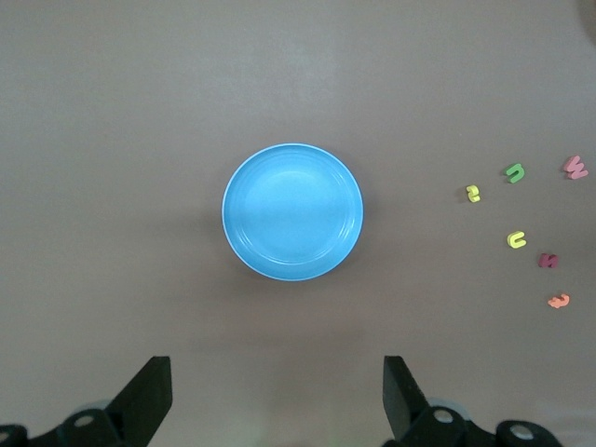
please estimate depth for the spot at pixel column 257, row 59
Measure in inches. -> approximately 18.7 in
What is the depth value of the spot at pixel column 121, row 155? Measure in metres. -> approximately 0.494 m
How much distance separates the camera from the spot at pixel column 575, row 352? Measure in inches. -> approximately 24.3 in
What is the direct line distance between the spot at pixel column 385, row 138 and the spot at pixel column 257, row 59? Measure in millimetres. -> approximately 204 mm
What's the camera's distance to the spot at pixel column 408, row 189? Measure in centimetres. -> approximately 53.0 cm
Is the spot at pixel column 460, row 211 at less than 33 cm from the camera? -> no
